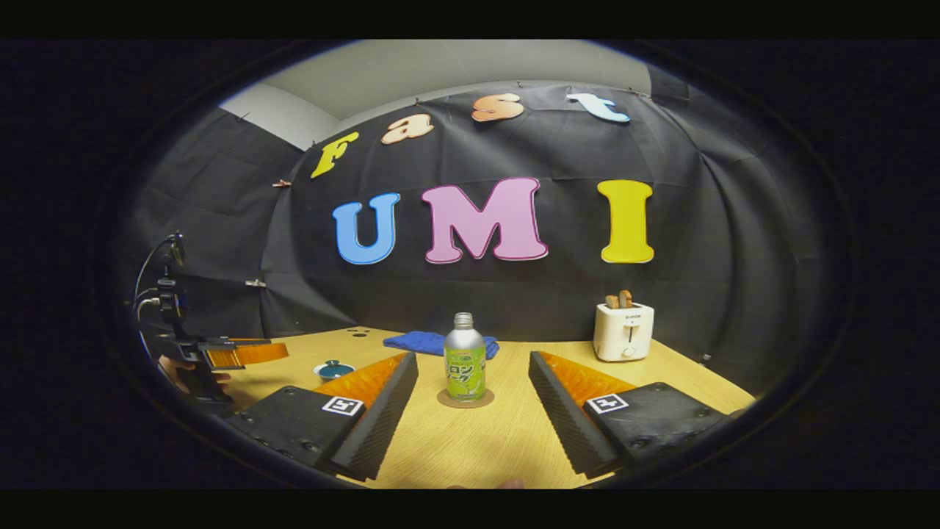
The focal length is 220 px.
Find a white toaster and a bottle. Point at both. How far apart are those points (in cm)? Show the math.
White toaster: pixel (621, 324), depth ≈ 41.5 cm
Bottle: pixel (465, 346), depth ≈ 31.5 cm
Gap across the image ≈ 35.9 cm
Depth gap = 41.5 − 31.5 = 10.0 cm
Total distance = √(gap across the image² + depth gap²) = √(35.9² + 10.0²) = 37.3 cm
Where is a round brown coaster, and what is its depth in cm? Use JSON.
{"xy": [487, 397], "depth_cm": 33.2}
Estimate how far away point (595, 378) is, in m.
0.094
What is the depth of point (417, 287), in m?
0.713
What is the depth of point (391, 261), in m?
0.724
